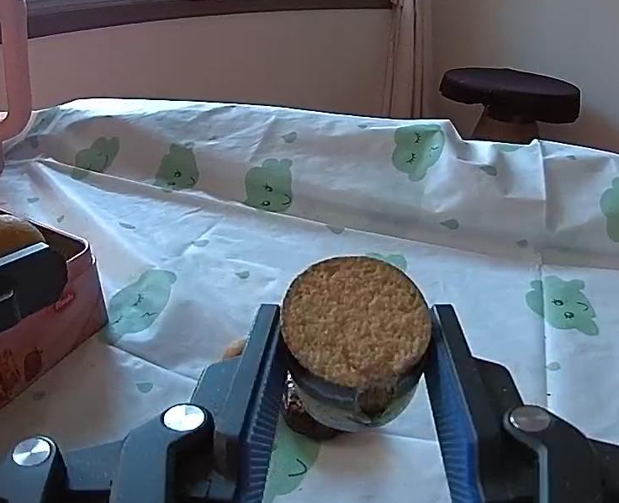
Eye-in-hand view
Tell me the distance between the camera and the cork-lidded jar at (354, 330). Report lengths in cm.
11cm

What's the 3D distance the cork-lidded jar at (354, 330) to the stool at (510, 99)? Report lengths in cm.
196cm

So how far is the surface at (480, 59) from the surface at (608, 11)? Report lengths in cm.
69cm

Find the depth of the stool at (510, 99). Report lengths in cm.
182cm

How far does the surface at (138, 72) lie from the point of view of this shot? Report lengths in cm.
137cm

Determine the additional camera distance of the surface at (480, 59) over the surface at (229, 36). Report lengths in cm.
74cm

